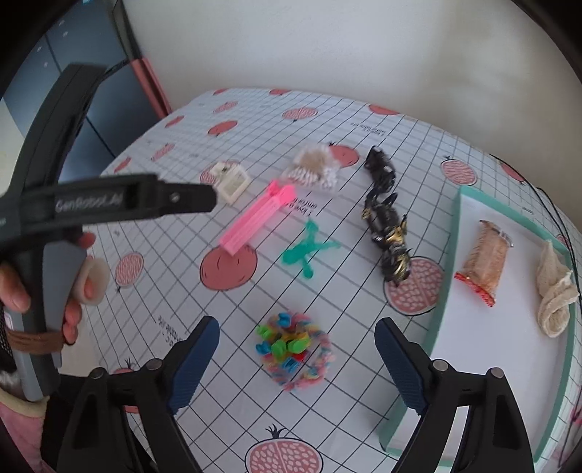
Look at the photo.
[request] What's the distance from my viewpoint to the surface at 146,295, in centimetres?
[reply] That's 24.5 cm.
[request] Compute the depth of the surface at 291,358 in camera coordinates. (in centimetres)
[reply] It's roughly 15.8 cm from the lens.
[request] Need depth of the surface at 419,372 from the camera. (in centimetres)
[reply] Looks like 6.6 cm.
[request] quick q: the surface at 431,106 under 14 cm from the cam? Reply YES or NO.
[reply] NO
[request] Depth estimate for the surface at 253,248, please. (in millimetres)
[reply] The surface at 253,248 sits about 251 mm away.
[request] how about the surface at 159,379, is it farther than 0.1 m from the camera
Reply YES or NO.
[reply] NO
